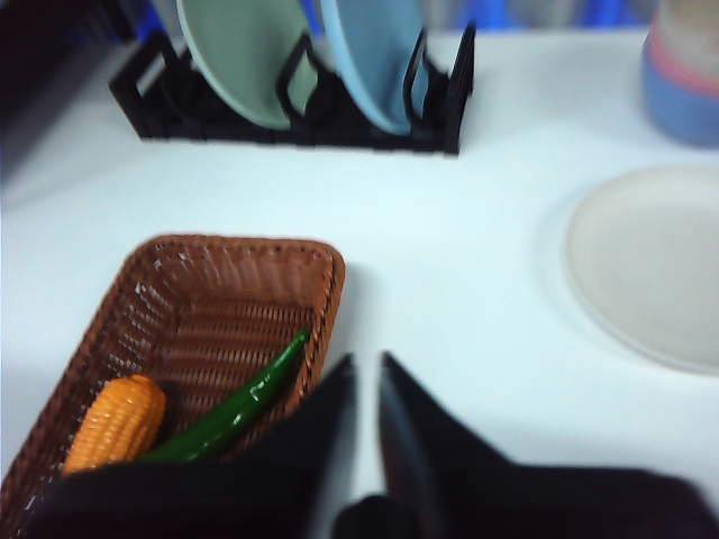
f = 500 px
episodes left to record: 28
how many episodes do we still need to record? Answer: 28 episodes
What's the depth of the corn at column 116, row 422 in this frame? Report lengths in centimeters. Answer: About 35.2 cm.
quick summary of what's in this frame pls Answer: A gripper is over a white table with a basket holding corn and a long green vegetable, a pale plate on the right, and a rack of dishes at the back.
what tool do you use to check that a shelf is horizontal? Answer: a spirit level
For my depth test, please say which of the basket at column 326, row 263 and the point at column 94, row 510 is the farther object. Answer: The basket at column 326, row 263.
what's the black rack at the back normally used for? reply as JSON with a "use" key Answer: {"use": "holding plates upright for drying or storage"}
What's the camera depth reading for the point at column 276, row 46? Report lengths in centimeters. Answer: About 59.0 cm.
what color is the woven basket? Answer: brown
